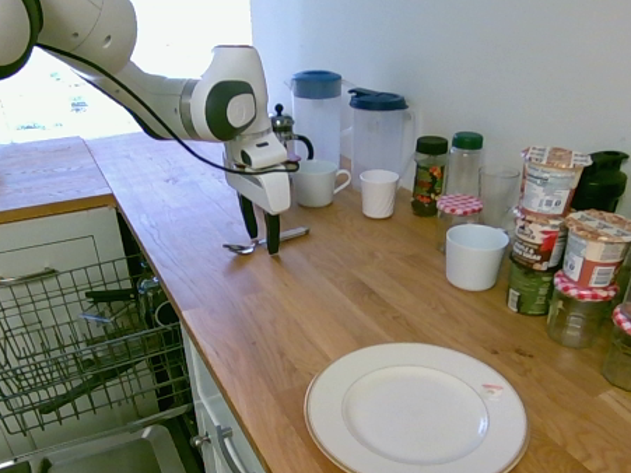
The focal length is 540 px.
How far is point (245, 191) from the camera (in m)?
0.972
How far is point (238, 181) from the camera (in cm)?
98.6
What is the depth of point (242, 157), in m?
0.882
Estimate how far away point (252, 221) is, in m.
1.046
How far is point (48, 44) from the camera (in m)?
0.564
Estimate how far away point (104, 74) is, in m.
0.634
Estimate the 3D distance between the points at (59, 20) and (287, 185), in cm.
41.4
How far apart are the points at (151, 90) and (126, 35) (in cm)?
20.9
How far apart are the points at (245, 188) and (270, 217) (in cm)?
7.7
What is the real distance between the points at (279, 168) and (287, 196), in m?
0.047
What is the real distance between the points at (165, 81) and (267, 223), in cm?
27.3
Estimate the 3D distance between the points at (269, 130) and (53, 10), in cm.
40.6
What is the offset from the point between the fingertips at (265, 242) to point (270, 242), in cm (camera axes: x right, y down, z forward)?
1.7, 0.8, -5.4
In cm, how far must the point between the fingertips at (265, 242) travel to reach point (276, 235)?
6.3
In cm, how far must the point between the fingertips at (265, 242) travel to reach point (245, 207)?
7.5
